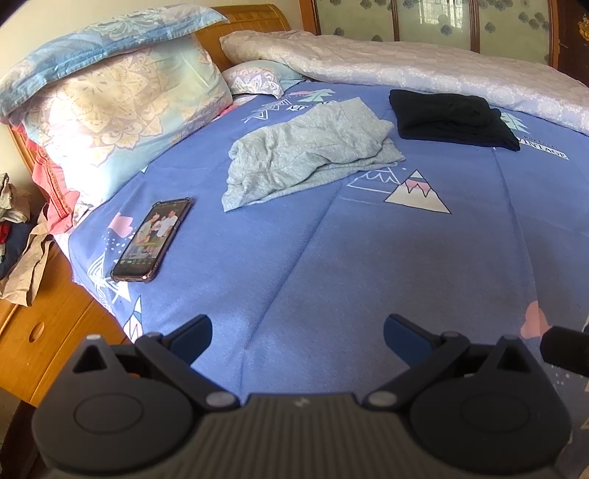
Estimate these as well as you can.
Prompt: am i right that the point at (309, 191) is further from camera than the quilt near (405, 63)
Response: Nope

Prompt: am i right that the point at (148, 304) is further from camera than the point at (326, 194)
Response: Nope

Prompt: am i right that the point at (285, 340) is further from camera than the point at (319, 267)
Response: Nope

Prompt: am i right that the point at (532, 278) is further from camera than the point at (437, 381)
Response: Yep

Prompt: How much is the distance from the point at (326, 194) to the quilt near (405, 63)? Use centimeters.
Response: Close to 79.8 cm.

Prompt: Report the point-to-point distance between the point at (285, 340) and the point at (437, 381). Use centimeters.
Response: My estimate is 16.9 cm.

Prompt: Let me check the distance from the point at (309, 191) to the point at (148, 304). Use centimeters.
Response: The distance is about 25.2 cm.

